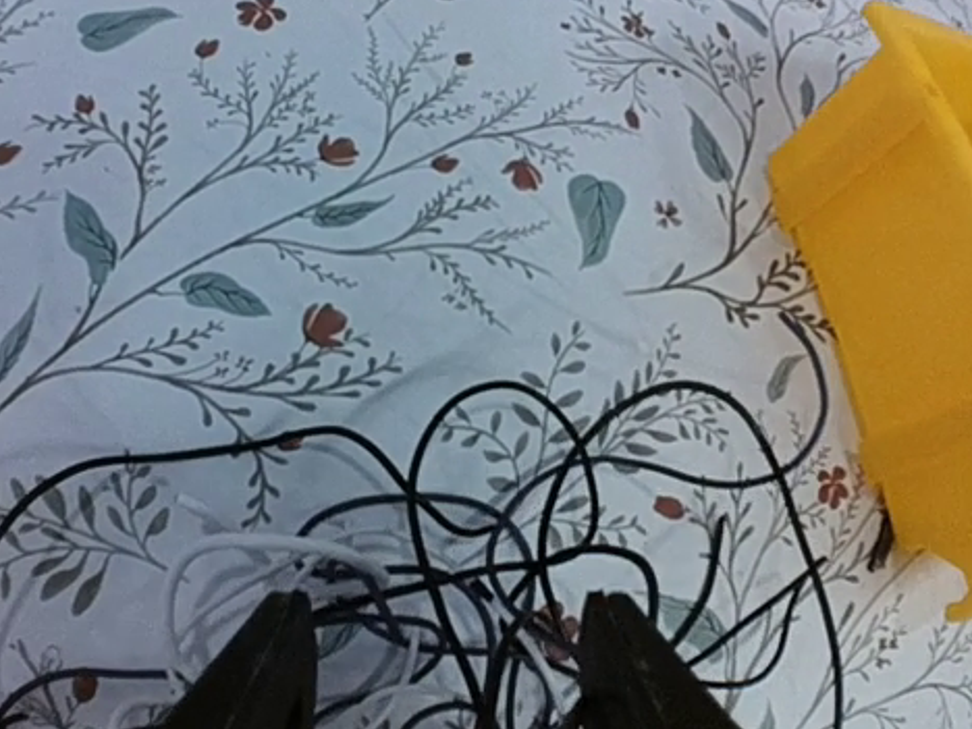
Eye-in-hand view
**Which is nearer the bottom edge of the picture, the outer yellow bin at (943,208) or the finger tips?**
the finger tips

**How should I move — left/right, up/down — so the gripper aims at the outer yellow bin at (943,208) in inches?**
right: 5.4, up: 1.2

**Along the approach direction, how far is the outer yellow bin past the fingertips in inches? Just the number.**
3.6

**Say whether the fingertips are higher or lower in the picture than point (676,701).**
higher

